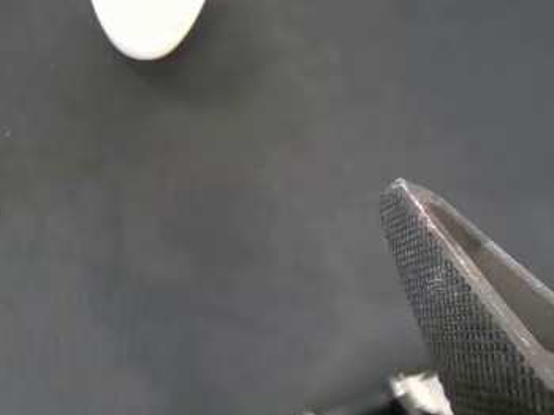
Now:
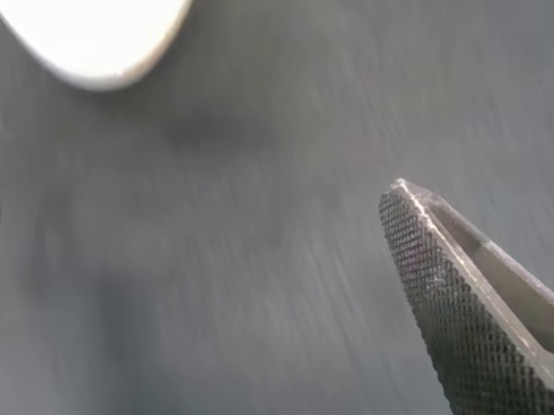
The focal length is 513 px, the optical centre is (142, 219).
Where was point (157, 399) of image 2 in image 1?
[162, 239]
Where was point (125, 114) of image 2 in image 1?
[161, 77]
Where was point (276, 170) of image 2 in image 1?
[247, 118]
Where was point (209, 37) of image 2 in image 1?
[216, 37]
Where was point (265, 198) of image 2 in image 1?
[238, 134]
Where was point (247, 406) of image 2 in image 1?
[215, 249]
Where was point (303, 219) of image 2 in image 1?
[260, 148]
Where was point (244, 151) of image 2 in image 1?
[229, 105]
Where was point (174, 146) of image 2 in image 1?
[188, 98]
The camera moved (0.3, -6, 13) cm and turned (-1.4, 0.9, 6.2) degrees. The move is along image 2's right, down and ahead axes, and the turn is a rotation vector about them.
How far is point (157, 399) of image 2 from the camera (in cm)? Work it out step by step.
Match in image 1: (162, 239)
Lens distortion: small
Without the rotation = (162, 239) rotated by (1.4, -0.9, -6.2) degrees = (155, 225)
Disparity in y = 225 - 399 = -174 px
Pixels from centre = 225 - 219 = 6 px
Depth = (focal length * move down - pixels from centre * move ahead) / disparity = (513 * (-6) - 6 * 13) / (-174) = (-3078 - 78) / (-174) = -3156 / (-174) = 18.1 cm
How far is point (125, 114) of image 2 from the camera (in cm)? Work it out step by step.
Match in image 1: (161, 77)
Lens distortion: small
Without the rotation = (161, 77) rotated by (1.4, -0.9, -6.2) degrees = (137, 63)
Disparity in y = 63 - 114 = -51 px
Pixels from centre = 63 - 219 = -156 px
Depth = (focal length * move down - pixels from centre * move ahead) / disparity = (513 * (-6) - (-156) * 13) / (-51) = (-3078 - (-2028)) / (-51) = -1050 / (-51) = 20.6 cm
